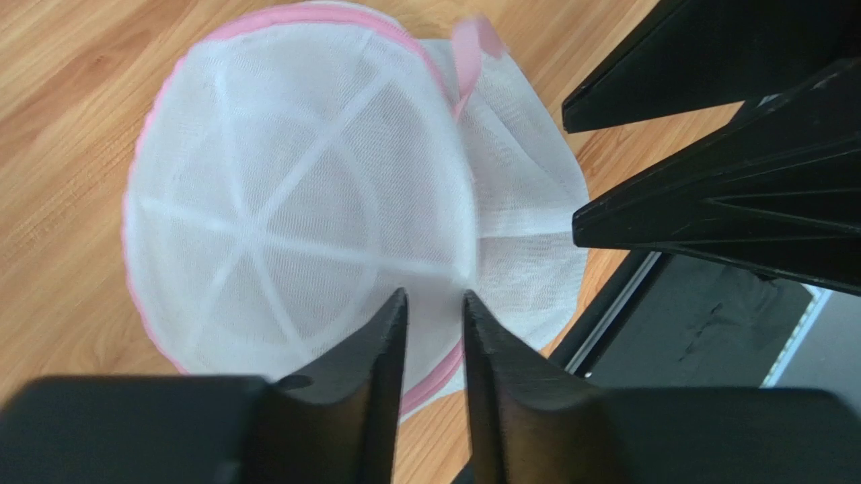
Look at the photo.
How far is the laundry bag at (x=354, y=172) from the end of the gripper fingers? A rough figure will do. Roughly 0.05 m
